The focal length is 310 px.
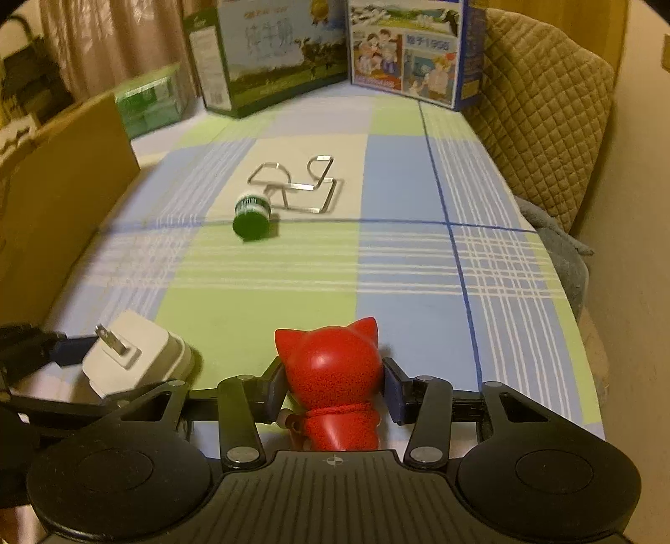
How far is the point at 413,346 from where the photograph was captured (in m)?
0.18

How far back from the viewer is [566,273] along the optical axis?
48.6 centimetres

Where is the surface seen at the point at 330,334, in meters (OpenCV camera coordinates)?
(-0.002, 0.019, 0.124)

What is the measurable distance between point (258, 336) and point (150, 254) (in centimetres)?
14.9

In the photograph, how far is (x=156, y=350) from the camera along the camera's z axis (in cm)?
15.4

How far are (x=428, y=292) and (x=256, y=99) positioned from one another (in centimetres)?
43.5

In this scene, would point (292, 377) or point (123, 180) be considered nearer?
point (292, 377)

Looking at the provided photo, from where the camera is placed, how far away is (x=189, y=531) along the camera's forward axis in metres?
0.03

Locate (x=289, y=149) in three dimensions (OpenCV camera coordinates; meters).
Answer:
(-0.055, -0.169, 0.352)

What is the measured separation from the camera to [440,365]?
0.17m

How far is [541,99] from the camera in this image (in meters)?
0.45

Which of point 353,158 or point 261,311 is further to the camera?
point 353,158

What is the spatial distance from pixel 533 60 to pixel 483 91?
0.14 metres

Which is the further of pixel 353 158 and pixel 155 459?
pixel 353 158

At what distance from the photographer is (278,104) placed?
46.6 centimetres

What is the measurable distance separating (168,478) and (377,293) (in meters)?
0.18

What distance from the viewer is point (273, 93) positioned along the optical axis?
45.4cm
